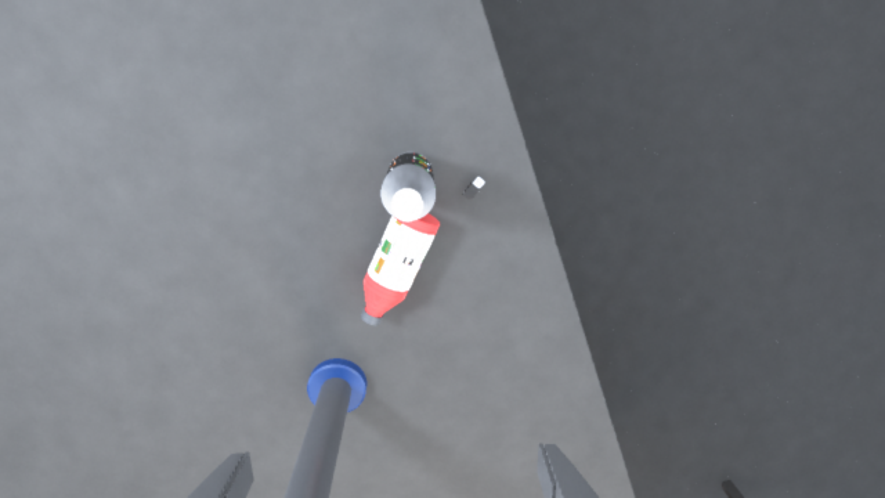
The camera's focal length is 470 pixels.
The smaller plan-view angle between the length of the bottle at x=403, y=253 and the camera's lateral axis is 65 deg.
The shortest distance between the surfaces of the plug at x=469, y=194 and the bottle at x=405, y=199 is 4.7 centimeters.
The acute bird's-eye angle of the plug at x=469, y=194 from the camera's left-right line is 49 deg.
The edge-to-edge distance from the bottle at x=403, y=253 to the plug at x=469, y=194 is 4.9 centimeters.
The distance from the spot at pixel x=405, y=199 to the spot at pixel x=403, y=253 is 16.5 centimeters.
